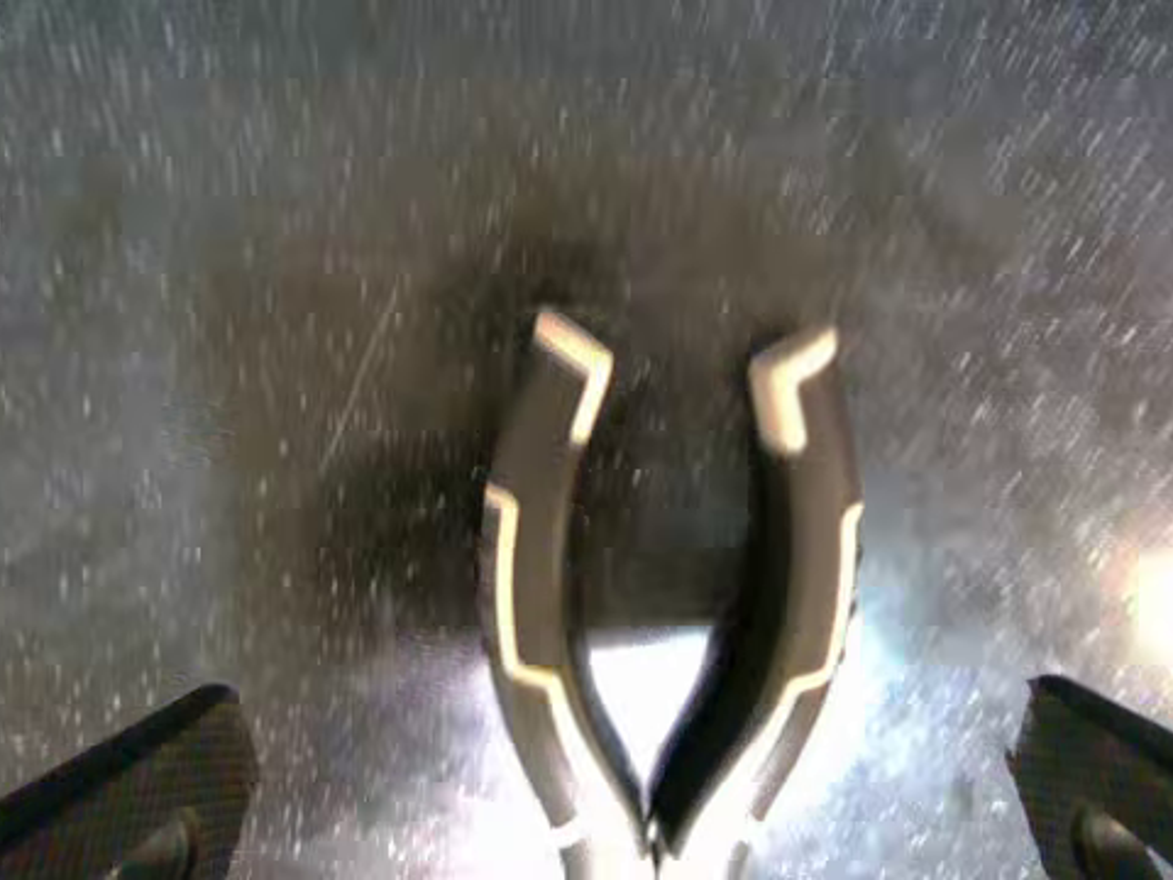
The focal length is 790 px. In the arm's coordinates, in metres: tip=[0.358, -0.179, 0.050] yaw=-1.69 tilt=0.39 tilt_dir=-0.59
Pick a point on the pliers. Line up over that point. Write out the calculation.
Pliers: pixel (538, 551)
Where the gripper would land: (590, 630)
Error right in the image ≈ -0.009 m
Error up in the image ≈ 0.019 m
Image right, in the arm's axes = (cos(yaw), sin(yaw)) = (cos(-1.69), sin(-1.69)) = (-0.119, -0.993)
Image up, in the arm's axes = (-sin(yaw), cos(yaw)) = (0.993, -0.119)
Move = error right * image right + error up * image up = -0.009 * (-0.119, -0.993) + 0.019 * (0.993, -0.119) = (0.020, 0.007) m
New position = tip + move = (0.358, -0.179) + (0.020, 0.007) = (0.378, -0.172) m
Length of the move = sqrt(0.020^2 + 0.007^2) = 0.021 m
Already lined up (within 0.02 m)? 0.021 >= 0.02, so no
